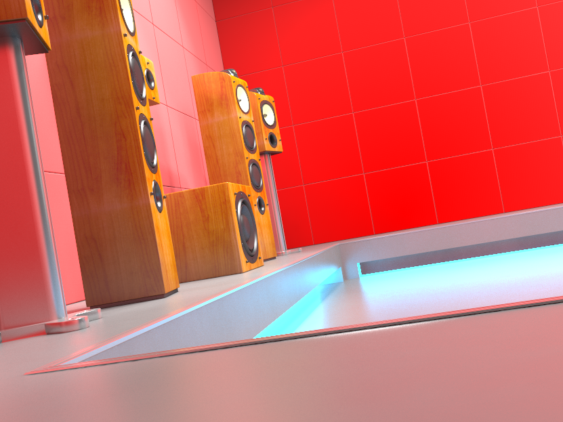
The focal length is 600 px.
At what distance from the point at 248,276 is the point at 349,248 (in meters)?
2.09

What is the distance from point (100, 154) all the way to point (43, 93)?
0.77 meters

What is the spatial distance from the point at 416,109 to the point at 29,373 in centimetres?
438

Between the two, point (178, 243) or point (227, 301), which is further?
point (178, 243)

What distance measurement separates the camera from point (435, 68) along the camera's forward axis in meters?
4.74

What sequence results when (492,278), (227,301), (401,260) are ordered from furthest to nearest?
(401,260)
(492,278)
(227,301)

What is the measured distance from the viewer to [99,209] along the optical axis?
170 cm

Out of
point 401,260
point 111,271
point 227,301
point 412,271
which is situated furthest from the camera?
point 401,260

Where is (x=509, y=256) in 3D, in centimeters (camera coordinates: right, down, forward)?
(142, 28, 375)

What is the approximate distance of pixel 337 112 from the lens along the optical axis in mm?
4894

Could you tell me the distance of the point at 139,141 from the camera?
1.70 m

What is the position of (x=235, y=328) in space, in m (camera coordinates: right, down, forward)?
(-0.12, 0.30, 1.52)

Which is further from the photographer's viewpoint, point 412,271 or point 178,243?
point 412,271

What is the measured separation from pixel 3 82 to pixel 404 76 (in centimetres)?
393

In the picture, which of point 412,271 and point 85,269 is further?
point 412,271

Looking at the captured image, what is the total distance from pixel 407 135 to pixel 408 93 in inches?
13.3

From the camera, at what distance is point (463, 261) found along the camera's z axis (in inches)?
156

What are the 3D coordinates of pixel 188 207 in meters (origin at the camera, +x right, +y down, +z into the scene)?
(-0.37, -0.01, 2.37)

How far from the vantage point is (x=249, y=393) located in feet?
1.51

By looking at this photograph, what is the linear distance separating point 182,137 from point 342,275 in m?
1.37

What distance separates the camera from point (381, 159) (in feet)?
15.8

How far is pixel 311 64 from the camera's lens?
195 inches

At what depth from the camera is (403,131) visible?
15.7 ft
